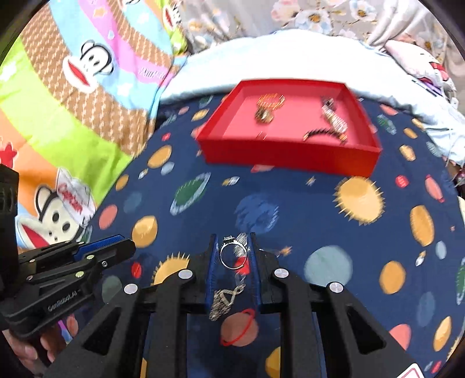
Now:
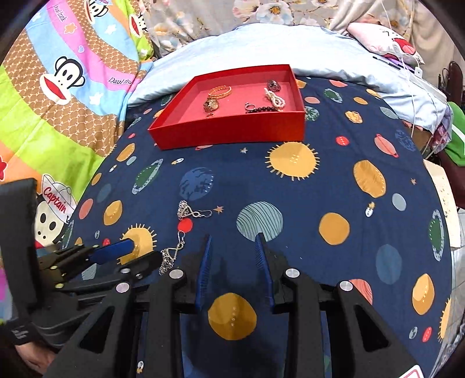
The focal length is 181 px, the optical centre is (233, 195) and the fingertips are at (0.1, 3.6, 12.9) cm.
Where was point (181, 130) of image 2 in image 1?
[233, 145]
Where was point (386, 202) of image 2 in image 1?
[431, 251]
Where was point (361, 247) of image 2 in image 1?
[410, 295]
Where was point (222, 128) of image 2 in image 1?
[284, 152]
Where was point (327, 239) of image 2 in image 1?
[386, 288]
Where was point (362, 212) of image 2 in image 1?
[415, 261]
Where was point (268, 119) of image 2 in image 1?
[337, 150]
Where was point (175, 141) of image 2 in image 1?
[225, 156]
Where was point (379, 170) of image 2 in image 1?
[430, 217]
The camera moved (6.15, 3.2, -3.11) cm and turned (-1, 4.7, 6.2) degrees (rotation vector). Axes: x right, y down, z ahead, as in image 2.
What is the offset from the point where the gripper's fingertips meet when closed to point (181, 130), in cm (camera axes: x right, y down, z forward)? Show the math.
Match in image 1: (233, 145)
Lens distortion: too large to triangulate
Depth by eye ≈ 25.4 cm
Right of the camera ≈ -8.0 cm
Down from the camera ≈ -9.9 cm
Offset = (right, down, depth) − fingertips = (-8.0, -9.9, 25.4) − (0.1, 3.6, 12.9) = (-8.1, -13.5, 12.5) cm
Between the fingers? no
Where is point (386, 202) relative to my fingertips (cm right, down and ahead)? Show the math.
Match in image 1: (431, 251)
Lens distortion: too large to triangulate
Depth by eye ≈ 16.0 cm
Right of the camera ≈ 18.5 cm
Down from the camera ≈ 0.8 cm
Offset = (right, down, depth) − fingertips = (18.5, 0.8, 16.0) − (0.1, 3.6, 12.9) = (18.4, -2.8, 3.1) cm
Between the fingers? no
